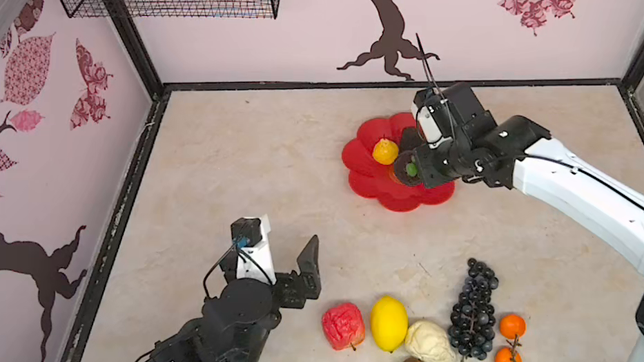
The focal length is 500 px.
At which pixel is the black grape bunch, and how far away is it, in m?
(471, 320), 0.841 m
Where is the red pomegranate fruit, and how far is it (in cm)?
(344, 325), 80.7 cm
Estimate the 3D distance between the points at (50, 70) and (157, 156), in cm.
29.2
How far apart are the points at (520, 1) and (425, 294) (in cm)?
67.6
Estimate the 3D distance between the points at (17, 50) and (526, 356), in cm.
96.2
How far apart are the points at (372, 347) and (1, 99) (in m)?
0.70
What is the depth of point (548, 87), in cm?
123.8
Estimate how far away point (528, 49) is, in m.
1.22
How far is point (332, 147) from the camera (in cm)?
110.6
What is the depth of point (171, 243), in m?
0.97
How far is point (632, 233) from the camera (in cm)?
49.1
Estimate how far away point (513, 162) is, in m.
0.58
